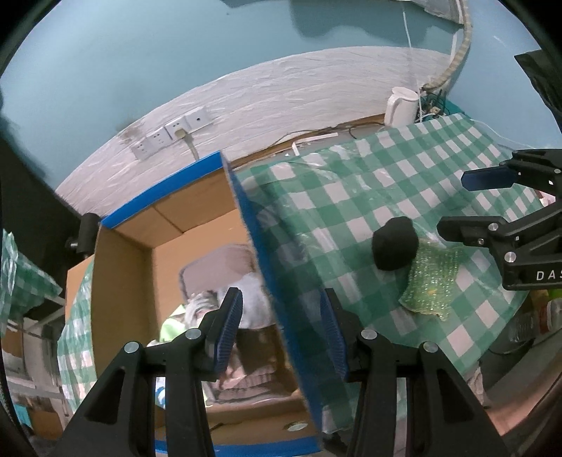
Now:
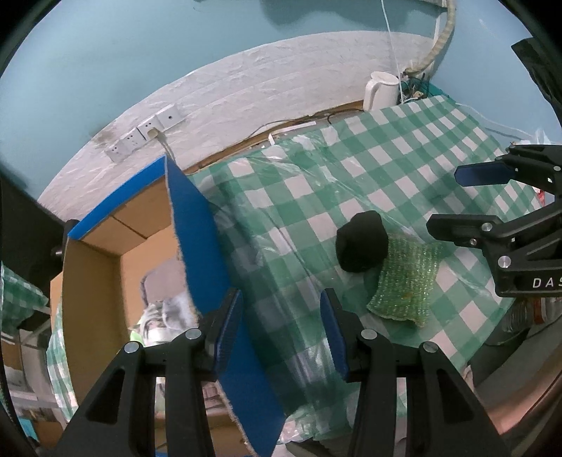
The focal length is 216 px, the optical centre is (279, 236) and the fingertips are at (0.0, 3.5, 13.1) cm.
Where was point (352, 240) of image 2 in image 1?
[387, 242]
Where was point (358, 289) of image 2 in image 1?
[390, 286]
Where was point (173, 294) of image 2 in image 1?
[217, 285]
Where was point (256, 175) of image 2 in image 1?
[298, 179]
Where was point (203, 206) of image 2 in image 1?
[248, 204]
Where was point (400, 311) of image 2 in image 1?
[427, 306]
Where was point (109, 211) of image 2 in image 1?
[150, 202]
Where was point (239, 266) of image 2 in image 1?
[284, 261]
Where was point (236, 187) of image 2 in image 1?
[280, 189]
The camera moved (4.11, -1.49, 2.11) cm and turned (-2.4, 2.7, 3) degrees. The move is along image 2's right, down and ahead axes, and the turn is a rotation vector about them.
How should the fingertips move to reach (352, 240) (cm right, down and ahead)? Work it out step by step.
In image 1: (387, 242)
Lens distortion: too large to triangulate
Depth by eye ≈ 21.2 cm
Right of the camera ≈ 7.5 cm
Down from the camera ≈ 0.4 cm
From the fingertips = (right, down, depth) - fingertips = (7.5, 0.4, 21.2) - (0.0, 3.5, 13.1) = (7.5, -3.1, 8.1) cm
If I closed now, would that point be between the fingertips? no
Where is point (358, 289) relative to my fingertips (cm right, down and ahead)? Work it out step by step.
In image 1: (390, 286)
Lens distortion: too large to triangulate
Depth by eye ≈ 22.1 cm
Right of the camera ≈ 8.6 cm
Down from the camera ≈ 5.8 cm
From the fingertips = (right, down, depth) - fingertips = (8.6, 5.8, 22.1) - (0.0, 3.5, 13.1) = (8.6, 2.3, 9.0) cm
If I closed now, would that point be between the fingertips? no
